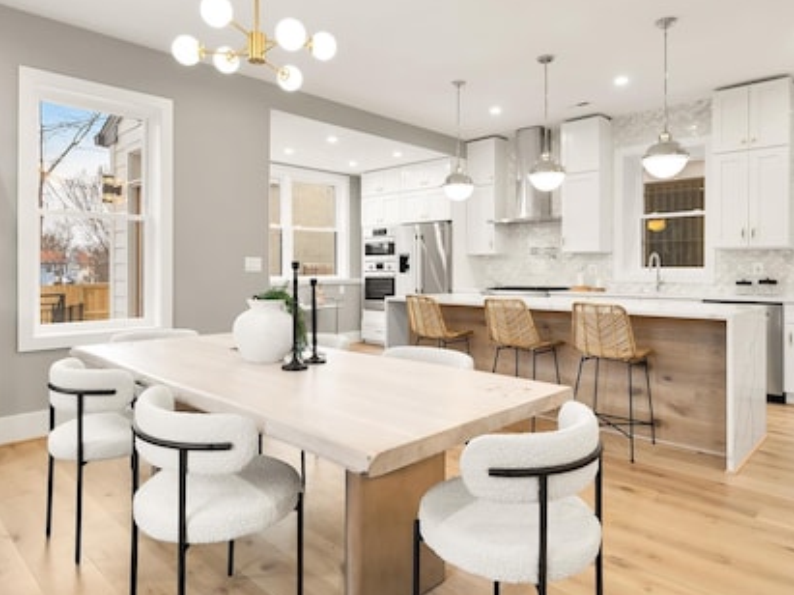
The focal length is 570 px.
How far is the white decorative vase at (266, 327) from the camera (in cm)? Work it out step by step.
Edges: (262, 299), (262, 364)
True span ~ 26.9 cm
Apparent span = 364 - 299 = 65 px
Depth = focal length * true span / apparent span = 570 * 26.9 / 65 = 235.9 cm
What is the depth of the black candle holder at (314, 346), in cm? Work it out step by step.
Edges: (315, 278), (315, 365)
True span ~ 35.0 cm
Apparent span = 365 - 278 = 87 px
Depth = focal length * true span / apparent span = 570 * 35.0 / 87 = 229.3 cm
